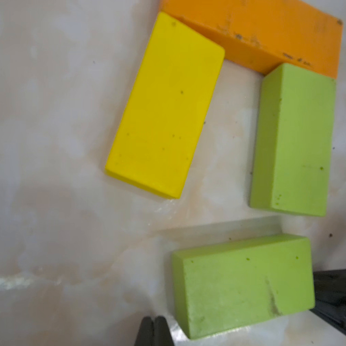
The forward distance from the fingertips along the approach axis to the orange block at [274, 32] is 2.2 inches.
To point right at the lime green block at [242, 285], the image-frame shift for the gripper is up.
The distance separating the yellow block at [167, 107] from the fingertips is 3.3 inches.
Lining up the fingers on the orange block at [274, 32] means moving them 2.0 inches right and 4.1 inches up.
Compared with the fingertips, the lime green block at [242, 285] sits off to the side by 1.4 inches right.
